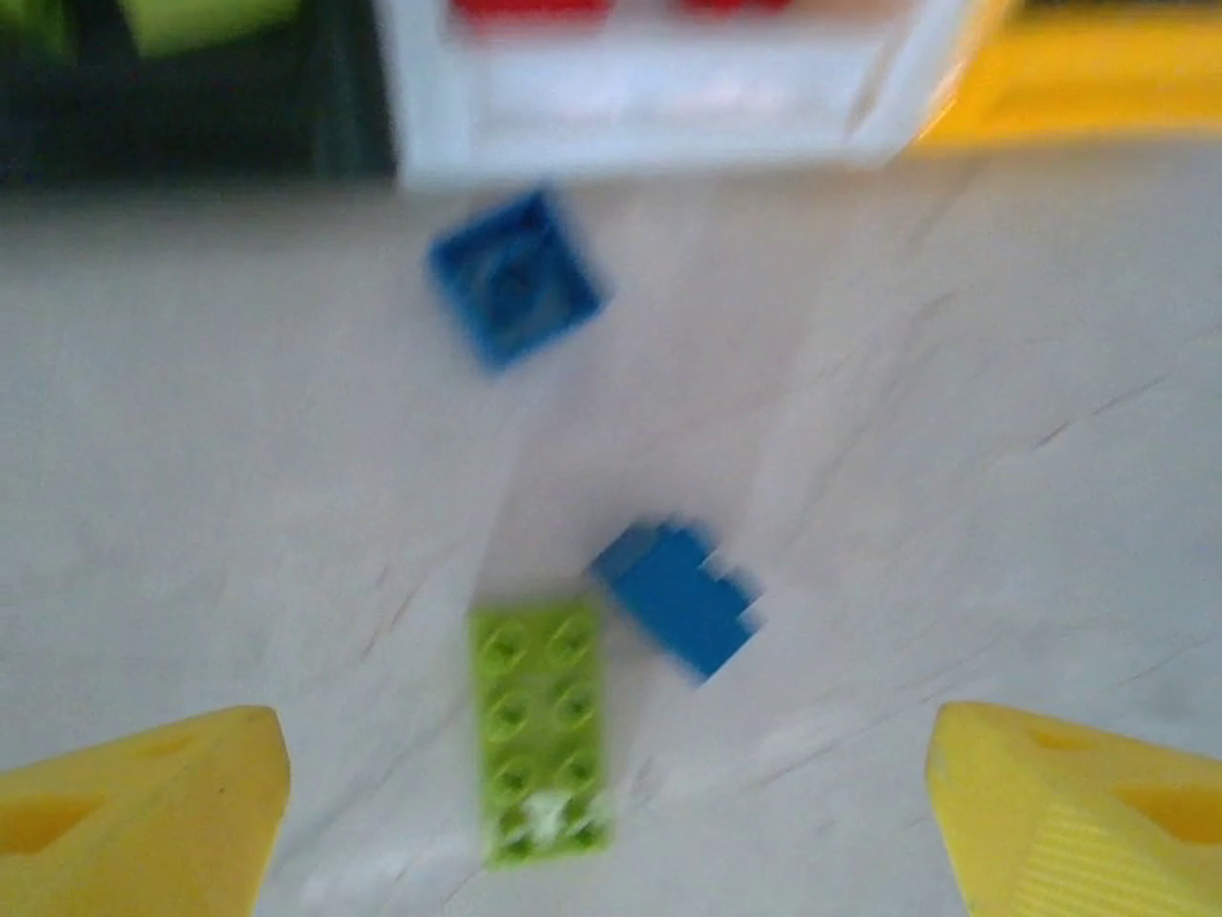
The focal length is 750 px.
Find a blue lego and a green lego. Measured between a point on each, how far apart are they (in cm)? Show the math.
Blue lego: at (510, 276), depth ≈ 17.1 cm
Green lego: at (545, 807), depth ≈ 18.3 cm
Gap in the image plane ≈ 12.7 cm
Depth gap = 18.3 − 17.1 = 1.2 cm
Straight-line distance = √(gap in the image plane² + depth gap²) = √(12.7² + 1.2²) = 12.8 cm
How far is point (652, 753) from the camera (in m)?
0.20
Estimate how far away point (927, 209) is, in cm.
21.7
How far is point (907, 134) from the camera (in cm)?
17.7
